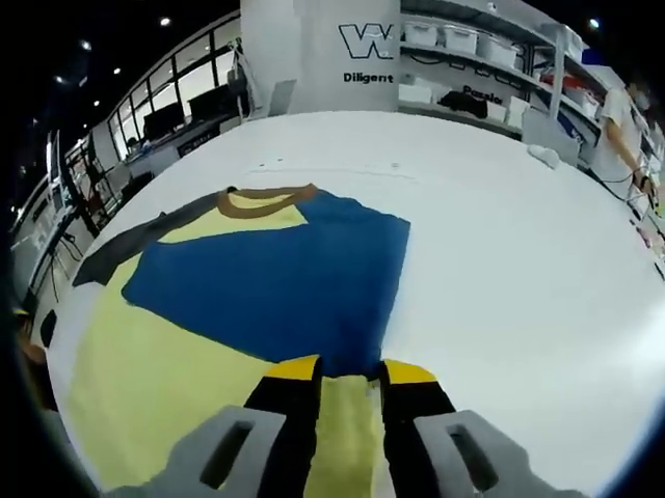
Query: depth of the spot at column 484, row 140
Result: Measured from the camera, the spot at column 484, row 140 is 19.2 inches away.
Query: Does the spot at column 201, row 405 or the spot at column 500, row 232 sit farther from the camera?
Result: Between the spot at column 201, row 405 and the spot at column 500, row 232, the object deeper in the scene is the spot at column 500, row 232.
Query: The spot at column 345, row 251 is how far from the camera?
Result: The estimated depth of the spot at column 345, row 251 from the camera is 7.0 inches.
